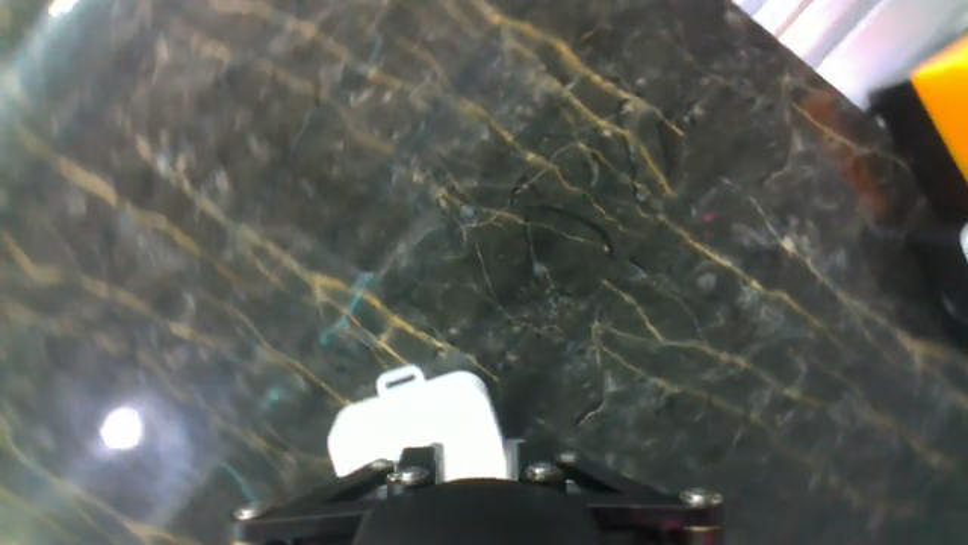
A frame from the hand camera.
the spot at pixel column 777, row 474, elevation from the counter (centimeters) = 0.0
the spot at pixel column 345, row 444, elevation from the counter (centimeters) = 2.7
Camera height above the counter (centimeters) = 31.3
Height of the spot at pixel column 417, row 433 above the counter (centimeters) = 2.5
